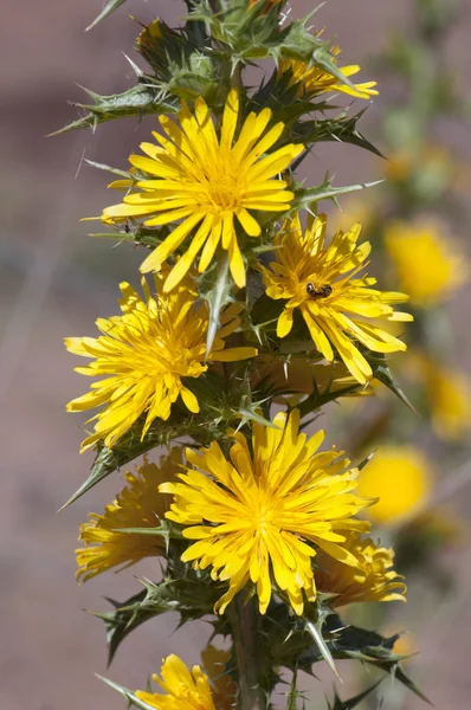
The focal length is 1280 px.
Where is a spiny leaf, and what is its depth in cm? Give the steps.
Position in the image: (335, 640)
Opposite edges: (263, 627), (428, 701)
Size in pixels = √((428 - 263)² + (701 - 627)²) = 181 px
Actual size ≈ 3.2 cm
Depth = focal length · actual size / size in pixels = 1280 · 3.2 / 181 = 22.6 cm
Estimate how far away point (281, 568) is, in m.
0.204
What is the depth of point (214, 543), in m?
0.206
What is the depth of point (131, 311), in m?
0.220
